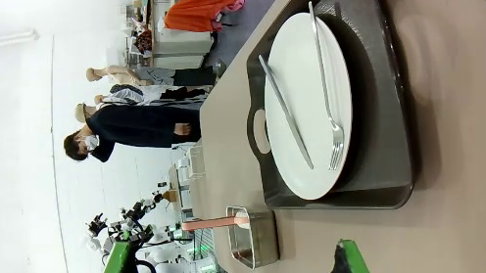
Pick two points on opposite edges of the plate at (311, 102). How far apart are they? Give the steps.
Actual span ≈ 25.5 cm
Opposite edges: (308, 14), (308, 199)
Apparent span = 199 − 14 = 185 px
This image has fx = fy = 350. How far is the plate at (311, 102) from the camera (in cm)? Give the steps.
Depth = focal length × actual span ÷ apparent span = 350 × 25.5 ÷ 185 = 48.2 cm
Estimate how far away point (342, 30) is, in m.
0.403
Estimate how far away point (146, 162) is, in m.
4.514
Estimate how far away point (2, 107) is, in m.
3.841
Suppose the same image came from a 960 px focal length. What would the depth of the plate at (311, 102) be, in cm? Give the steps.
Depth = focal length × actual span ÷ apparent span = 960 × 25.5 ÷ 185 = 132.3 cm
